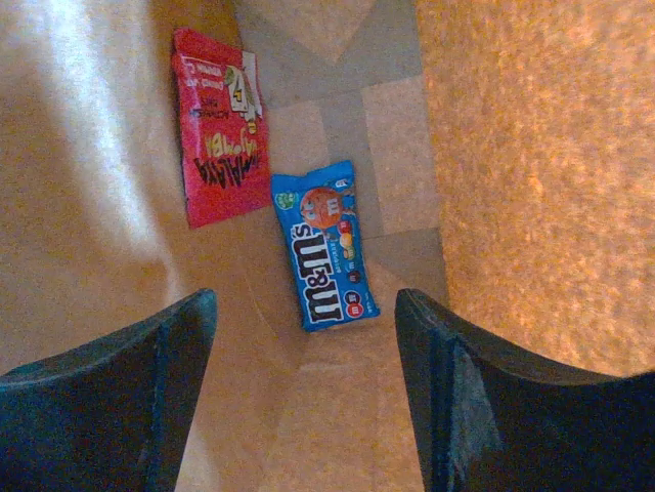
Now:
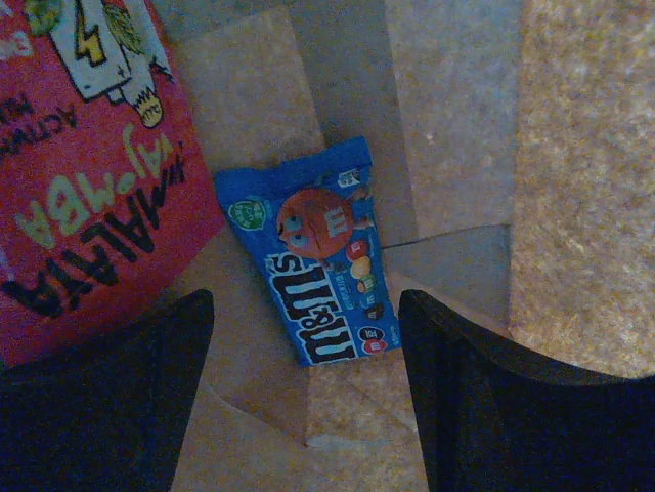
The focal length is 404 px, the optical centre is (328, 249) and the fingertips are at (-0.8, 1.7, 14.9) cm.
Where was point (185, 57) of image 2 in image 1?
[269, 117]
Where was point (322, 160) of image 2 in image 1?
[328, 172]
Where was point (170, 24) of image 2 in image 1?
[266, 101]
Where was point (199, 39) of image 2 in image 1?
[276, 109]
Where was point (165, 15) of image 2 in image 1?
[264, 98]
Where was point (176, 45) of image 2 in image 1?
[266, 110]
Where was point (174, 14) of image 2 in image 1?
[268, 98]
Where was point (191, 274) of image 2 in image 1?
[251, 220]
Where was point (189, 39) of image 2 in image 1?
[272, 109]
